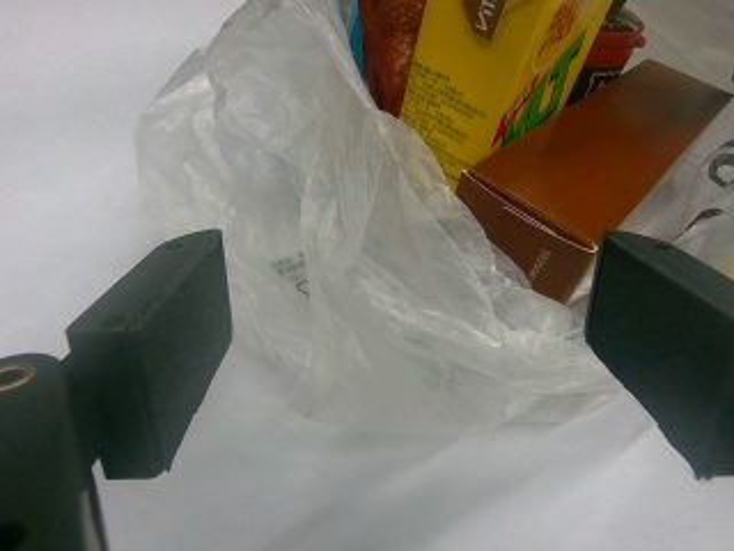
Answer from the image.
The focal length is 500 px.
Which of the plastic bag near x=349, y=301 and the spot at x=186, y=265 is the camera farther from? The plastic bag near x=349, y=301.
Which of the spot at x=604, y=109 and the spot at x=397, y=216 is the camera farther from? The spot at x=604, y=109.
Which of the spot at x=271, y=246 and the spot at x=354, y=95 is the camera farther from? The spot at x=271, y=246.
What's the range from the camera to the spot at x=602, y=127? Maybe 8.1 inches.
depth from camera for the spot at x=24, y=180 I'd say 8.2 inches.
